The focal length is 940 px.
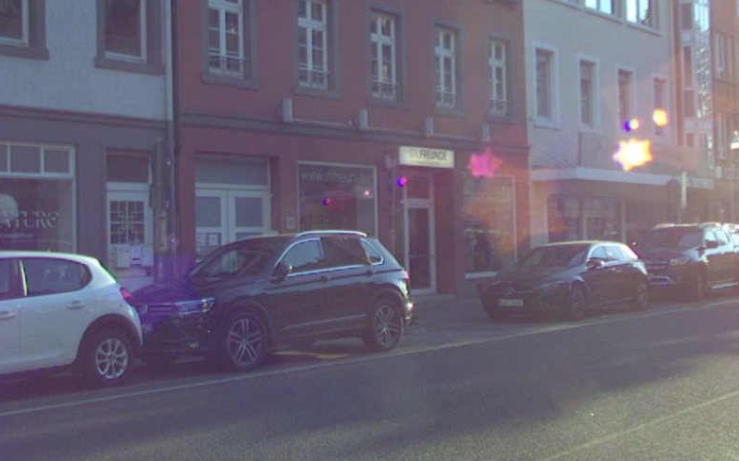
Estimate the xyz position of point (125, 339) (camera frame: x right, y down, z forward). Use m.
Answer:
(-2.66, 1.16, 10.00)

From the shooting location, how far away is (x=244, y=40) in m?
17.6

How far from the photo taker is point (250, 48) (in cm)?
1762

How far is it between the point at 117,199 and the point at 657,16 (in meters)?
22.4

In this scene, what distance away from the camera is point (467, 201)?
24836 millimetres

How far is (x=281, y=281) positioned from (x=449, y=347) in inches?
124

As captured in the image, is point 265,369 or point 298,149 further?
point 298,149

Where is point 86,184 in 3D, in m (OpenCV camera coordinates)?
(-4.52, -0.71, 14.58)

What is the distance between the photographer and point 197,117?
53.7 ft

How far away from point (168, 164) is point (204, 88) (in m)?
4.20

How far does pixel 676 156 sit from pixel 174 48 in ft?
60.1

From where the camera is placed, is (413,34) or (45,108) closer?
(45,108)

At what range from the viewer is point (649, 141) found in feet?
102

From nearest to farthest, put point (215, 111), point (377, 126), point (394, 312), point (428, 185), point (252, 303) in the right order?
1. point (252, 303)
2. point (394, 312)
3. point (215, 111)
4. point (377, 126)
5. point (428, 185)

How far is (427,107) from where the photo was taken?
2194cm

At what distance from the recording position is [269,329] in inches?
444

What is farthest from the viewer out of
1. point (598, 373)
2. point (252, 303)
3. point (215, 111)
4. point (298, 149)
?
point (298, 149)

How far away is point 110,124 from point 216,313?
5.52 m

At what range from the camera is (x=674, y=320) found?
17.6 m

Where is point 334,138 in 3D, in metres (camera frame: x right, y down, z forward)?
(-0.74, -1.83, 19.31)

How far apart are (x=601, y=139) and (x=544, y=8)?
378 centimetres

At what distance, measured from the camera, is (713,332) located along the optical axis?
14894 mm
